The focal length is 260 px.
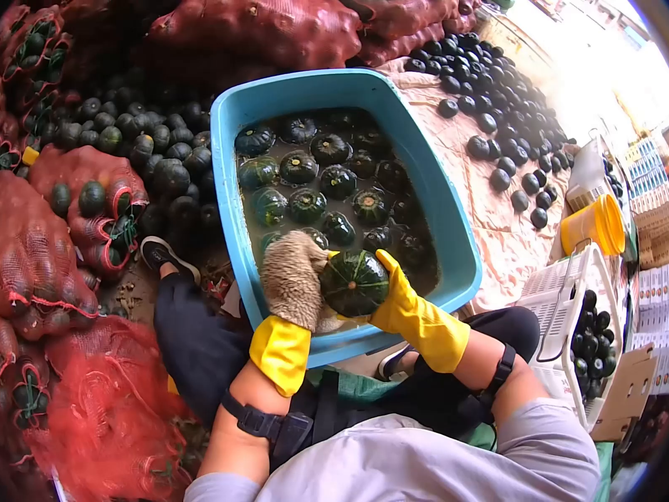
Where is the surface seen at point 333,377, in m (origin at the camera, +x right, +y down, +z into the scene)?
(0.001, 0.254, 0.473)

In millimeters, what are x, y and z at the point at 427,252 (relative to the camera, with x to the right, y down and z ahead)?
(214, 3, 567)

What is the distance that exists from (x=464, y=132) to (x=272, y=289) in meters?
1.04

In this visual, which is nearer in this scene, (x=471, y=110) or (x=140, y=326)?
(x=140, y=326)

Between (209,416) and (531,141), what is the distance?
1581 millimetres

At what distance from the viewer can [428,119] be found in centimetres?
90.1

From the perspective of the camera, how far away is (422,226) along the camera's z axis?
0.57 m

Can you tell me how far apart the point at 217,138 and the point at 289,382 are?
17.66 inches

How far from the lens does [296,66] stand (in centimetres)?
77.3

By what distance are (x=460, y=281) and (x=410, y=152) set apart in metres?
0.32

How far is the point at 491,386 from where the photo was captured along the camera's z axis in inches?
11.43

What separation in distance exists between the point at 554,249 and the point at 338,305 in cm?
123.6

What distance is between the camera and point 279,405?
278 mm

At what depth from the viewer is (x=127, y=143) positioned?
55.6 cm

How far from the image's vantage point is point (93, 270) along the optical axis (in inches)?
18.92

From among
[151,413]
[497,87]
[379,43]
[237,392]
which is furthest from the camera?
[497,87]

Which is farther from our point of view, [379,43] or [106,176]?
[379,43]

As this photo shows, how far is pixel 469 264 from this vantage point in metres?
0.47

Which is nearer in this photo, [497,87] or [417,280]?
[417,280]

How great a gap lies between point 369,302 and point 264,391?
7.13 inches

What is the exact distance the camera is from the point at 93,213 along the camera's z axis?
17.13 inches

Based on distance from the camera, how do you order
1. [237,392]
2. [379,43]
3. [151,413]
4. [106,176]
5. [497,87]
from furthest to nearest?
1. [497,87]
2. [379,43]
3. [106,176]
4. [151,413]
5. [237,392]

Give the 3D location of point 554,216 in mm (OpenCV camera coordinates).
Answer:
(1105, -165, 924)
